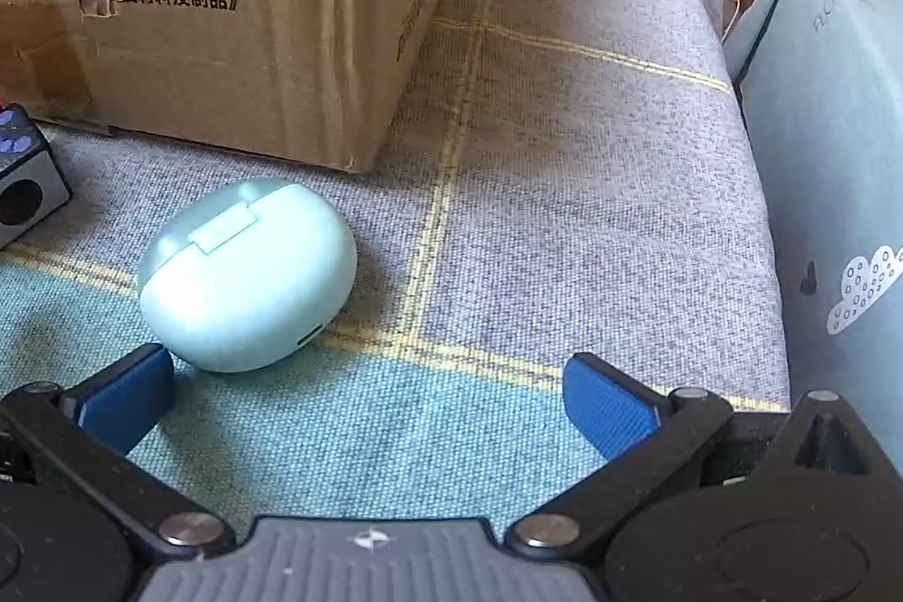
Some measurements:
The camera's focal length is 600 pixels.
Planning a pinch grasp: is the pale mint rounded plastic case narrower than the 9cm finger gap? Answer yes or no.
yes
